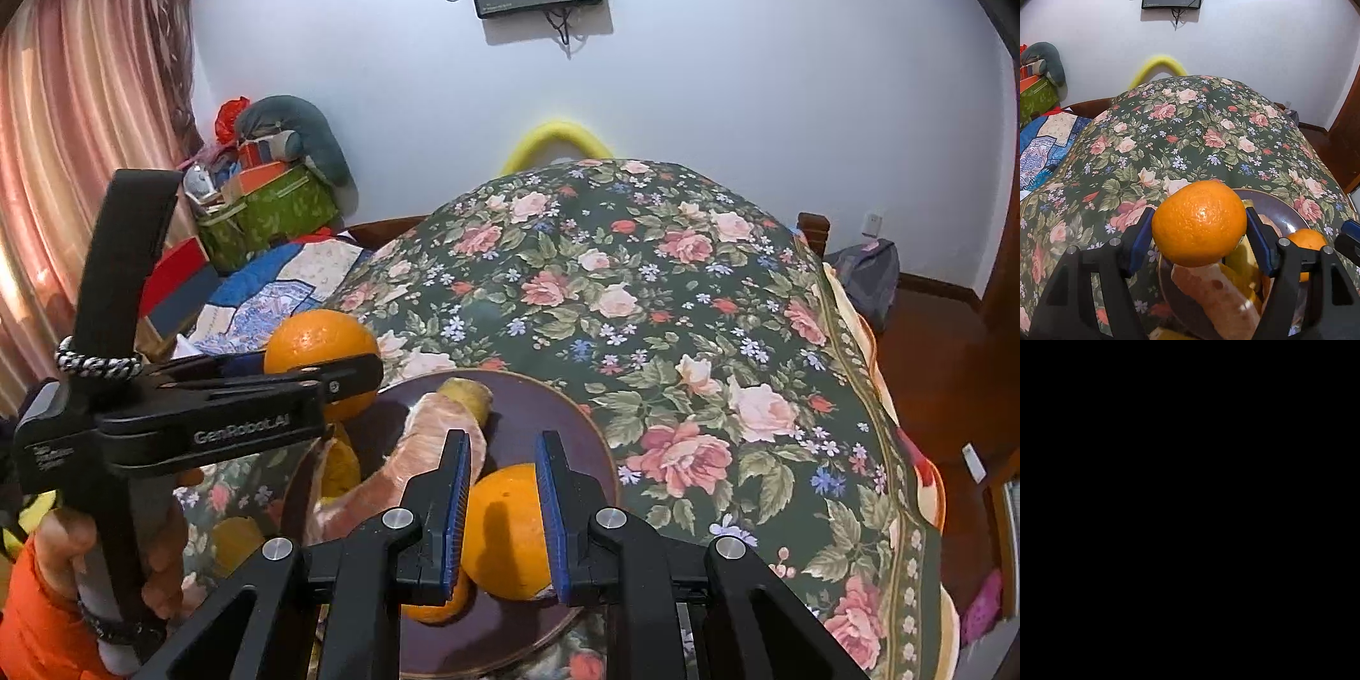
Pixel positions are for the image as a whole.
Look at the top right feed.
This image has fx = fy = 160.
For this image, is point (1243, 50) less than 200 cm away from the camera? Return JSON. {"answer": true}
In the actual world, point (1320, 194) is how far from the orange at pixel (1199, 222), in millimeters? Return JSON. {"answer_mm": 294}
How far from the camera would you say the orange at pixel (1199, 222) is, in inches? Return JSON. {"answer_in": 3.2}
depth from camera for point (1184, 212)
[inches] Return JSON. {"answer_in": 3.3}
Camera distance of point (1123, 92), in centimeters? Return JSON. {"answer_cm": 115.4}
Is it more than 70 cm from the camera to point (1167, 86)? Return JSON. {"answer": false}
